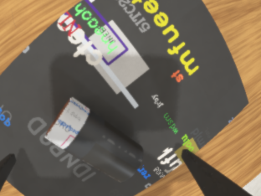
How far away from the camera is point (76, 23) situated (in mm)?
90

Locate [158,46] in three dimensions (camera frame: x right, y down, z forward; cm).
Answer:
(1.7, -3.0, 10.3)

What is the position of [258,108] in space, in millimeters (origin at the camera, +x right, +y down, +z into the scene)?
(139, 9, 160)

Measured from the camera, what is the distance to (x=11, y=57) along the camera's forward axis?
10.2cm

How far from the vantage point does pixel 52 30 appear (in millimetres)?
88

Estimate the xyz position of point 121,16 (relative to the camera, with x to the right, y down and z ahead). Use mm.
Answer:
(-4, -46, 94)

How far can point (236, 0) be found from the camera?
0.414 ft

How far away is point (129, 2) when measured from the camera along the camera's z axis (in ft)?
0.305

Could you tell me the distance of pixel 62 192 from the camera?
0.115 metres

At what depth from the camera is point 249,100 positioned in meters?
0.154

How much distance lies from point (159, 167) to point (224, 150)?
84 mm

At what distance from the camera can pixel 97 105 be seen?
104 mm

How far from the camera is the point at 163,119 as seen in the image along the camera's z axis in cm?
11.5
